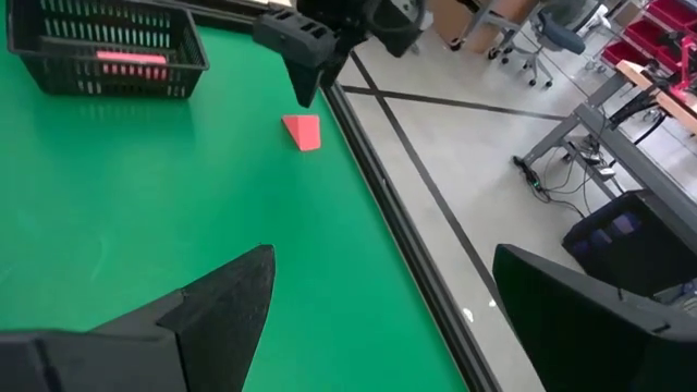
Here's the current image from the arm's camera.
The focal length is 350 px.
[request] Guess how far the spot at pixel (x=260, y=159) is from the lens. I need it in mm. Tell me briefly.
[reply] Looking through the camera, the spot at pixel (x=260, y=159) is about 387 mm away.
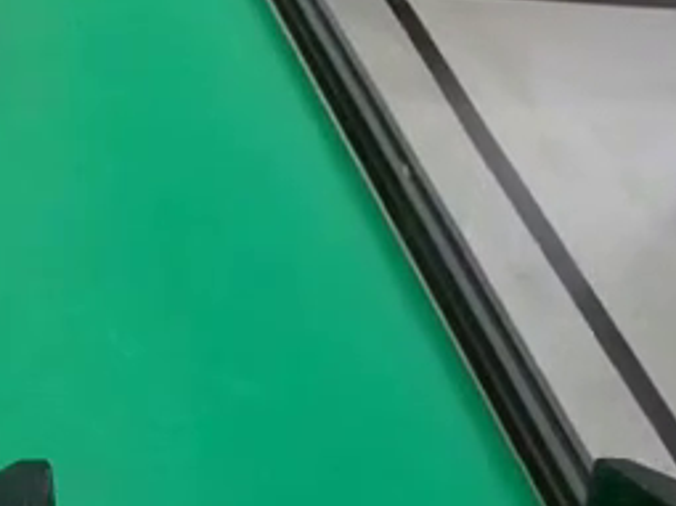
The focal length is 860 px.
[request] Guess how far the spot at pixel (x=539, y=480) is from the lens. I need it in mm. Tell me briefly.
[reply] Looking through the camera, the spot at pixel (x=539, y=480) is about 380 mm away.
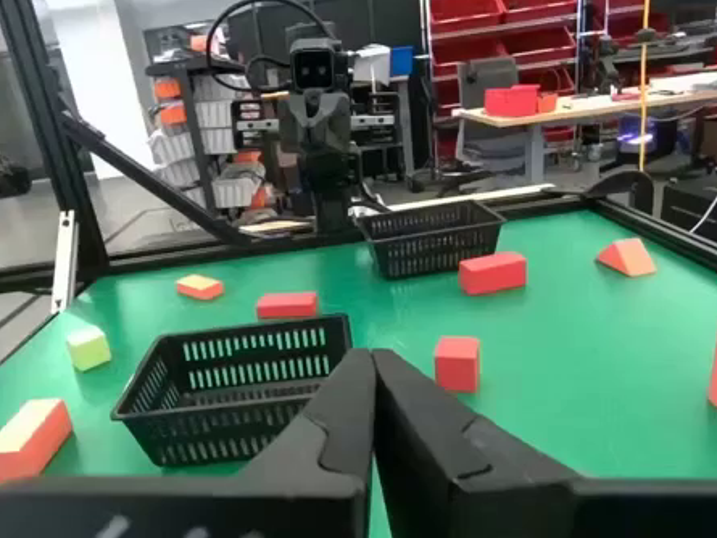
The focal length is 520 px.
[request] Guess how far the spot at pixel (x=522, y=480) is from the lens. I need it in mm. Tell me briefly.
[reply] Looking through the camera, the spot at pixel (x=522, y=480) is about 58 mm away.
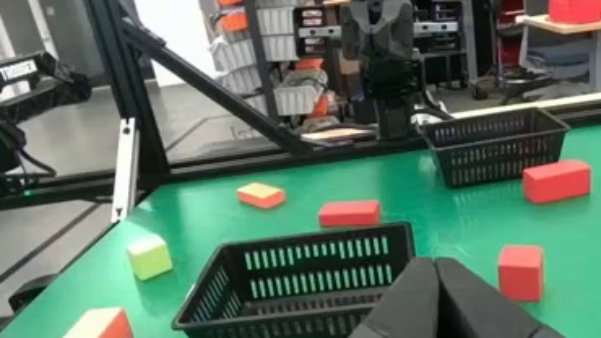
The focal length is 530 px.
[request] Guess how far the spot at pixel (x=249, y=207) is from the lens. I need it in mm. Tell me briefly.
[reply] Looking through the camera, the spot at pixel (x=249, y=207) is about 647 mm away.
